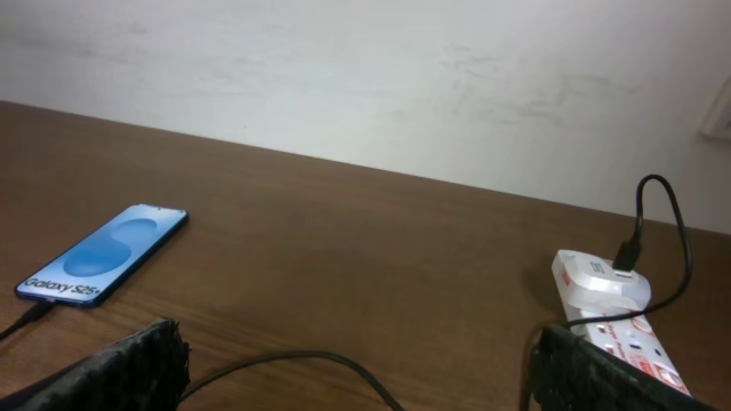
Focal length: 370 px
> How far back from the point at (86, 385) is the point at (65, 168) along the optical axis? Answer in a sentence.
From the camera, the point at (65, 168) is more distant than the point at (86, 385) by 46.6 centimeters.
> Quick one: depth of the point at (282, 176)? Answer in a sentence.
From the look of it, the point at (282, 176) is 58.0 centimeters from the camera.
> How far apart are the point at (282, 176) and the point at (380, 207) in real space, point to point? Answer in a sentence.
The point at (282, 176) and the point at (380, 207) are 16.8 centimeters apart.
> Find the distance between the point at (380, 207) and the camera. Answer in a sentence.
In camera coordinates, the point at (380, 207) has a depth of 52.3 centimeters.
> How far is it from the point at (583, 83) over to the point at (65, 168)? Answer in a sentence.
The distance separating the point at (583, 83) and the point at (65, 168) is roughly 74.9 centimeters.
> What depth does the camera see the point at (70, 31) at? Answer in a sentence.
The scene depth at the point at (70, 31) is 65.5 centimeters.
